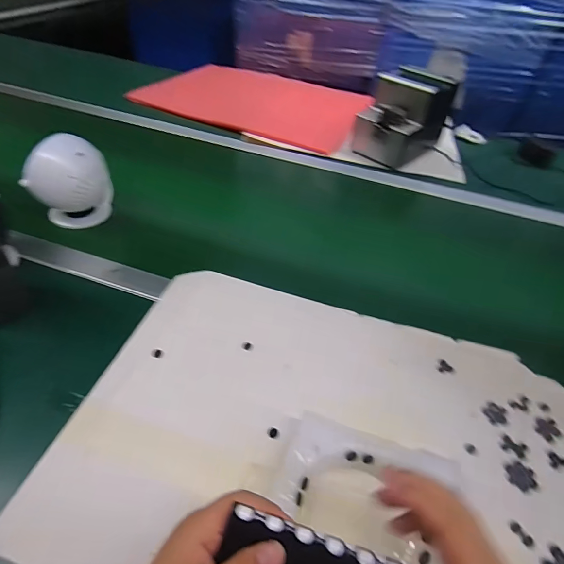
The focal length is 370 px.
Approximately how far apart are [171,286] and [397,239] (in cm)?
77.5

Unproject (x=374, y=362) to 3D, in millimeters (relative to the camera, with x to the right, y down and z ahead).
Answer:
(108, 95, 439)

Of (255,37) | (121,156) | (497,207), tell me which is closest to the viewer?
(497,207)

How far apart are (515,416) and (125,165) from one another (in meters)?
1.02

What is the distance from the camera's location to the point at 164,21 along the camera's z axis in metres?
2.23

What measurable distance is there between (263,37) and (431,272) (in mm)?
823

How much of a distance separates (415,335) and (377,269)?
26.39 inches

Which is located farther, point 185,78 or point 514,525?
point 185,78

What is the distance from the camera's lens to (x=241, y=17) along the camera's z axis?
1073 mm

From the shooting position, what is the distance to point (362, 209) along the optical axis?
1141 millimetres

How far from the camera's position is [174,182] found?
1110 mm

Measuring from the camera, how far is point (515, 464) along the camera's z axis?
1.208ft

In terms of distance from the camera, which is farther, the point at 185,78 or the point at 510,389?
the point at 185,78

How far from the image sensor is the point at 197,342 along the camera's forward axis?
437 mm

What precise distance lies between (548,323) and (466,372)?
0.46 m

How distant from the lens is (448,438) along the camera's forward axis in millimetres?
380

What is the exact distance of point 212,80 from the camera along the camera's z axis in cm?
102.6

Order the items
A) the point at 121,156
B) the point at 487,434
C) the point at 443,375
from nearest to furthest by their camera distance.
the point at 487,434
the point at 443,375
the point at 121,156

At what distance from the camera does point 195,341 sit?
1.437 ft

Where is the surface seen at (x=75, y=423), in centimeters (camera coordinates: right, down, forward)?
(-19.8, 13.6, 35.2)

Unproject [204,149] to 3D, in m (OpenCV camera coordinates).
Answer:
(-0.232, -0.392, 1.122)

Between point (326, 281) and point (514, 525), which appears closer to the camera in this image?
point (514, 525)

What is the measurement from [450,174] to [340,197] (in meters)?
0.40
